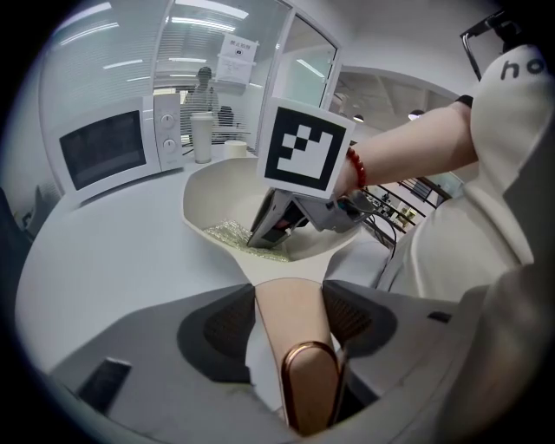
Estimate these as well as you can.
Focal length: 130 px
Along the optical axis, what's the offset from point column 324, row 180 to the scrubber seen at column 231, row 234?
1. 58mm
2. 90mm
2. 90mm

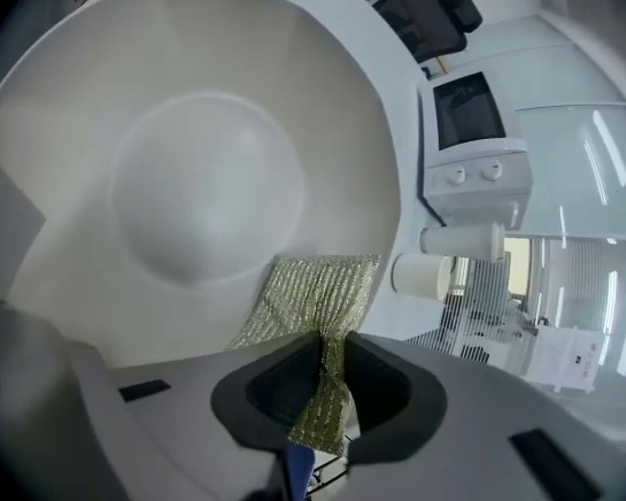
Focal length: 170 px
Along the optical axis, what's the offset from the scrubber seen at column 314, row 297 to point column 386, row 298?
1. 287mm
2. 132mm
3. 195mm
3. 195mm

